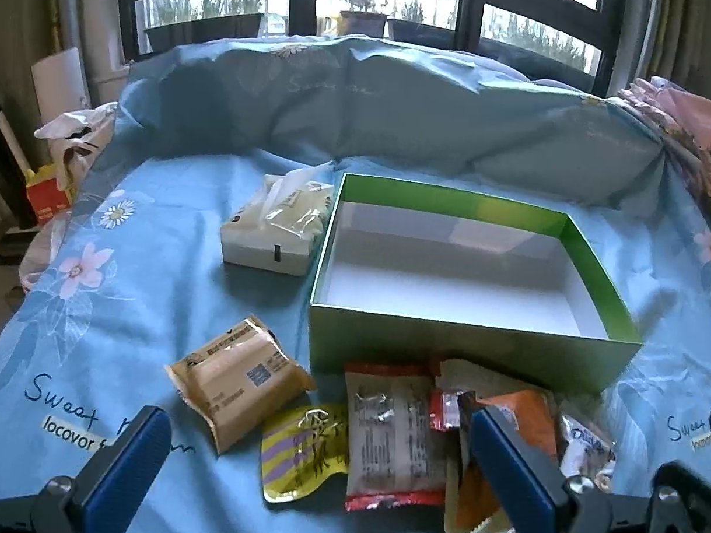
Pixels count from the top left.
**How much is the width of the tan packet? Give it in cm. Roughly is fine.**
7 cm

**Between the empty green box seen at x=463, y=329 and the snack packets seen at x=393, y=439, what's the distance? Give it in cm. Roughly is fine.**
8 cm

